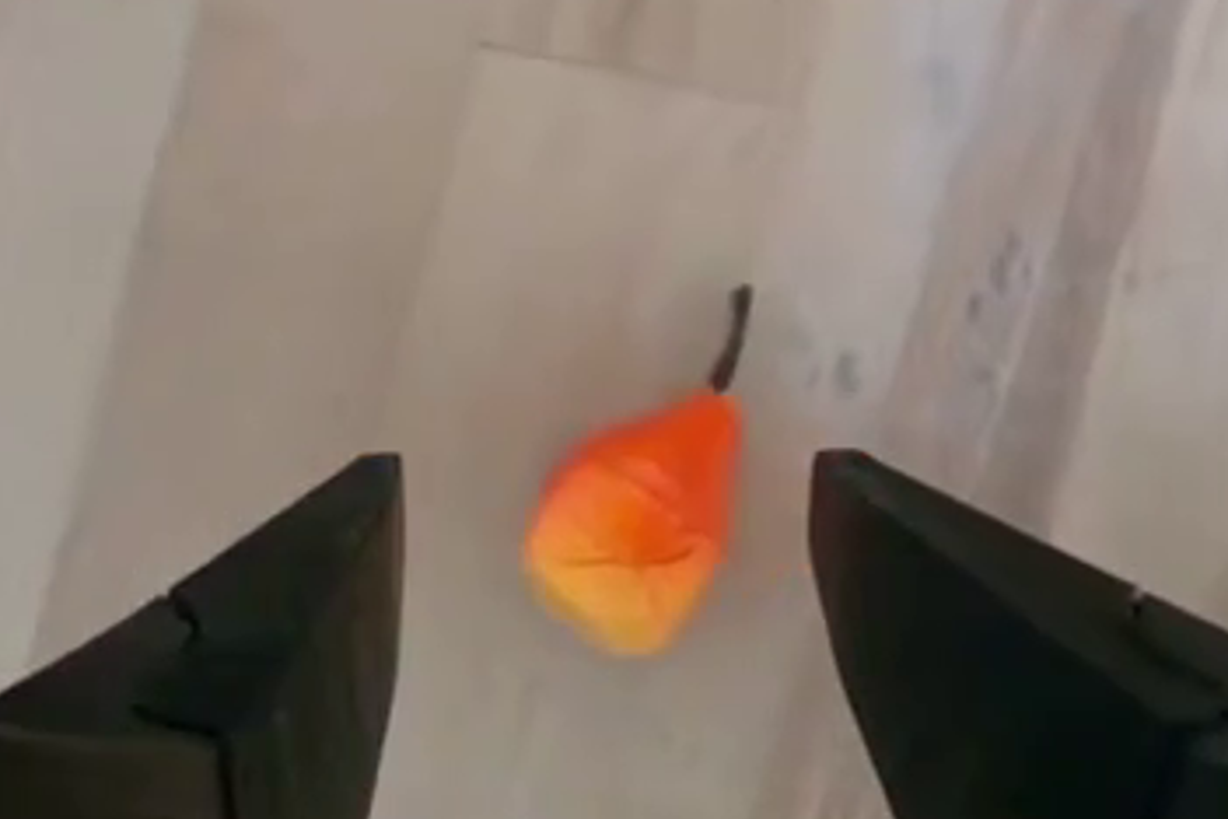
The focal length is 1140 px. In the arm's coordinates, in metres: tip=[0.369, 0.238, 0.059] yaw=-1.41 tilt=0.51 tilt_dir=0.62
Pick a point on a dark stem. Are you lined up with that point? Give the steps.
Dark stem: at (736, 337)
Going straight down, the gripper lands at: (645, 480)
Gap right in the picture ≈ 0.010 m
Gap up in the picture ≈ 0.020 m
Picture right, in the arm's axes = (cos(yaw), sin(yaw)) = (cos(-1.41), sin(-1.41)) = (0.160, -0.987)
Picture up, in the arm's axes = (-sin(yaw), cos(yaw)) = (0.987, 0.160)
Move = gap right * picture right + gap up * picture up = 0.010 * (0.160, -0.987) + 0.020 * (0.987, 0.160) = (0.021, -0.007) m
Target = tip + move = (0.369, 0.238) + (0.021, -0.007) = (0.390, 0.231) m
Distance to move = sqrt(0.021^2 + (-0.007)^2) = 0.022 m
Lined up (within 0.02 m)? 0.022 >= 0.02, so no
